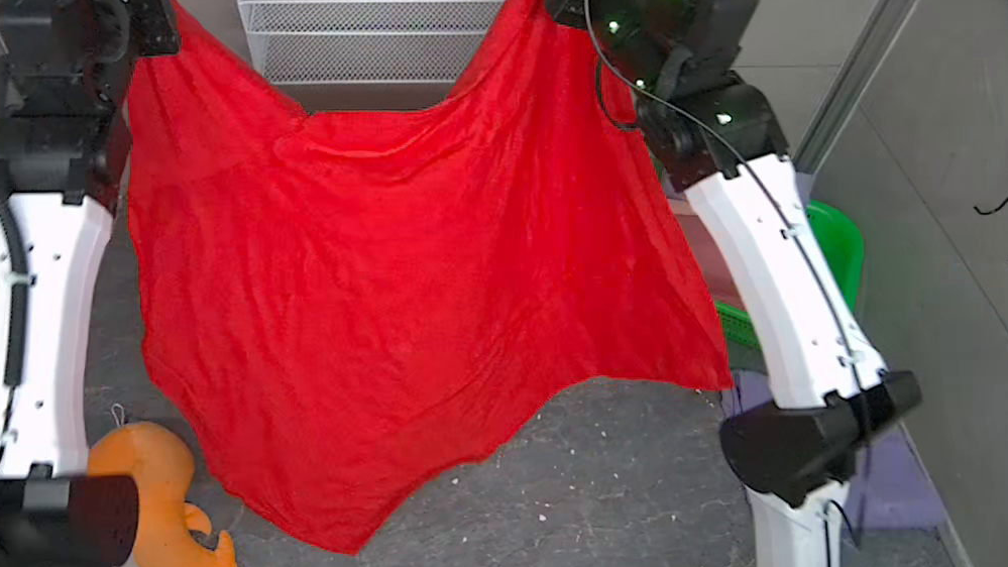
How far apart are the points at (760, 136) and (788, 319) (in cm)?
13.5
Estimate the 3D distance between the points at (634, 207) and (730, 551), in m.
0.447
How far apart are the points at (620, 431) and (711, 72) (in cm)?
54.7
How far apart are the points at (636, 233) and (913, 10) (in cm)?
59.4
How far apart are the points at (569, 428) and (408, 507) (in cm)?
23.7
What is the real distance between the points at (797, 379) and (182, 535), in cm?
66.4
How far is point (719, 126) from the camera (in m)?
0.535
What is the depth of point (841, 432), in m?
0.498
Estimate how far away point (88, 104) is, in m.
0.518
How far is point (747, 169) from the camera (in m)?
0.533
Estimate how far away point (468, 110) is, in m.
0.700
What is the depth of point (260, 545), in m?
0.860
